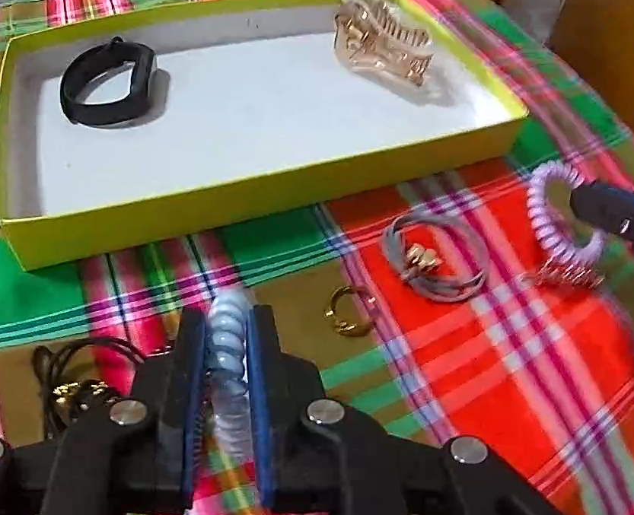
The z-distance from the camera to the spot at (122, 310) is 17.4 centimetres.
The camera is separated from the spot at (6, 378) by 14.6 centimetres.
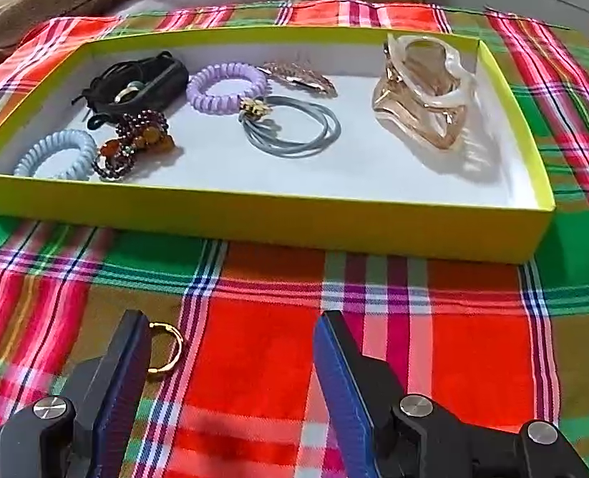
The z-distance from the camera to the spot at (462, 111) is 19.2 centimetres.
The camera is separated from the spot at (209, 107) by 24.3 centimetres.
